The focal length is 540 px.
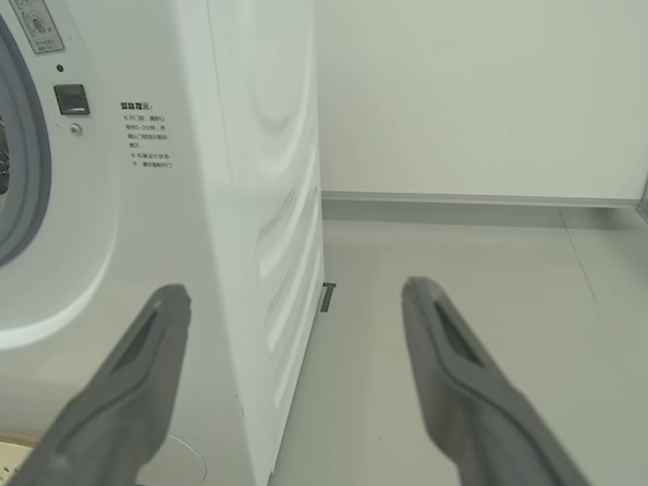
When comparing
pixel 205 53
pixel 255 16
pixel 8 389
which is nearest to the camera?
pixel 205 53

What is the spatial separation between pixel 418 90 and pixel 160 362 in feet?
3.06

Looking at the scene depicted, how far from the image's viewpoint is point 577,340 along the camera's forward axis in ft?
2.72

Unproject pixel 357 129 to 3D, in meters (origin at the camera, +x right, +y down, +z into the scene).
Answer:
(0.063, -0.209, 1.006)

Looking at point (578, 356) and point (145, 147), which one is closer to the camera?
point (145, 147)

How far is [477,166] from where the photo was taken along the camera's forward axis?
40.38 inches

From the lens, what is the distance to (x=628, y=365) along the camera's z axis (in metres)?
0.78

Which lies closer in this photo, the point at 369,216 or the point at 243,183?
the point at 243,183

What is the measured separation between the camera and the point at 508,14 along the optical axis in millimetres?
879

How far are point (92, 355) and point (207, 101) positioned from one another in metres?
0.27

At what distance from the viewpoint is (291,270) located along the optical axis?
0.65 meters

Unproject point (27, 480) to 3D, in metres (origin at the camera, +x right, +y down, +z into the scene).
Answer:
(-0.038, 0.030, 0.068)

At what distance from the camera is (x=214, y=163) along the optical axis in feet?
1.25

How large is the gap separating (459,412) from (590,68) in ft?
3.21

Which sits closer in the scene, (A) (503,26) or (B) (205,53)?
(B) (205,53)

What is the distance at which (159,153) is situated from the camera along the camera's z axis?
0.36 metres

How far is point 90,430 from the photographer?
77 millimetres

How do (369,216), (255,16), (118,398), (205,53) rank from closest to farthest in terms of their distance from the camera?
(118,398) → (205,53) → (255,16) → (369,216)

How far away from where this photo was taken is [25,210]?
0.43 meters

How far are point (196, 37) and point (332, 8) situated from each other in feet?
2.05

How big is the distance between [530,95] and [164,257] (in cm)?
76.3

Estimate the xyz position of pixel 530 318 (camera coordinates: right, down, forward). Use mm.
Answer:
(324, 119, 873)

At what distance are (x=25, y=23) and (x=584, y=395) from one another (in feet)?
2.48
